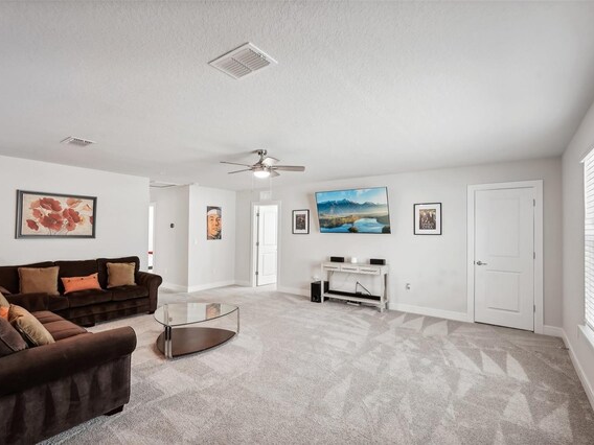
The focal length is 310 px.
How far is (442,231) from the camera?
507cm

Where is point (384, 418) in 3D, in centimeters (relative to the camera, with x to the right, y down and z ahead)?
(64, 145, 230)

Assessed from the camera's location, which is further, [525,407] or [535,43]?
[525,407]

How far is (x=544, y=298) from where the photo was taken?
14.1 feet

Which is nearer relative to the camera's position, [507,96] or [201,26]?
[201,26]

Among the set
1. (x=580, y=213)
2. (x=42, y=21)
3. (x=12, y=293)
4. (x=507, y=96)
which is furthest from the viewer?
(x=12, y=293)

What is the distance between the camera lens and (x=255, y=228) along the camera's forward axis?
24.4ft

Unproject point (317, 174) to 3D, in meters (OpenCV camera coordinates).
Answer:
(0.37, -0.87, 5.67)

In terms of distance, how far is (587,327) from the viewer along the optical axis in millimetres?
2788

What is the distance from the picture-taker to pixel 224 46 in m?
1.78

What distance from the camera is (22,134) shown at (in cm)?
337

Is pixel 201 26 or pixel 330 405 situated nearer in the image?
pixel 201 26

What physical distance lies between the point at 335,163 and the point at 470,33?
3.07m

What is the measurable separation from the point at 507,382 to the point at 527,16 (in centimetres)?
293

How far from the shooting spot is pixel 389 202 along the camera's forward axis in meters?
5.58

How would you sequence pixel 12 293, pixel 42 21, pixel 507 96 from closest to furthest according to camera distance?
1. pixel 42 21
2. pixel 507 96
3. pixel 12 293

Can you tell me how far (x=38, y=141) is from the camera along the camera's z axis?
3647 mm

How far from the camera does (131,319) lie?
4.71 meters

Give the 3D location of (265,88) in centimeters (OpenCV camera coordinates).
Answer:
(-23, -99, 229)

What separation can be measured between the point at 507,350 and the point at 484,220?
189 cm

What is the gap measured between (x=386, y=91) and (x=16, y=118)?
336 centimetres

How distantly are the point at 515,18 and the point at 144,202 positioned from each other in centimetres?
607

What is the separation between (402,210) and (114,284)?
4.94 meters
